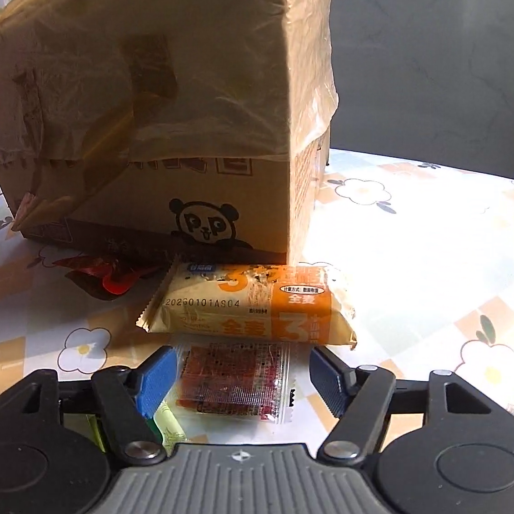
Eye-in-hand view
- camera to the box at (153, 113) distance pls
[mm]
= 164
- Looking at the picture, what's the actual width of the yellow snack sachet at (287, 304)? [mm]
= 43
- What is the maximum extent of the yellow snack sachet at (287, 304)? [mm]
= 120
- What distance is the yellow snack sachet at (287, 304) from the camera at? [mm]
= 181
